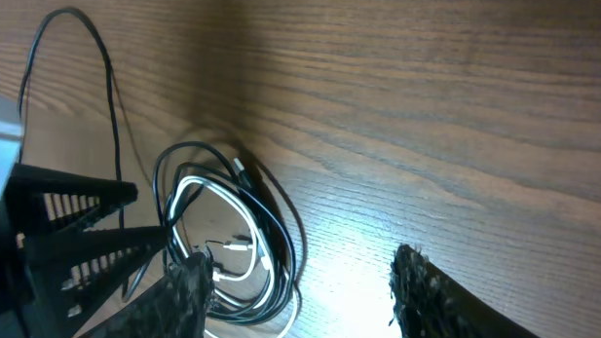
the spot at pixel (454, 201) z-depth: 216 millimeters
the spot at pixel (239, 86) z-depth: 278 millimeters
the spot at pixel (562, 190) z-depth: 191 millimeters
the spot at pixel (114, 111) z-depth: 353 millimeters
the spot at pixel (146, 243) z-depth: 196 millimeters
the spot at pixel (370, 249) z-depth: 246 millimeters
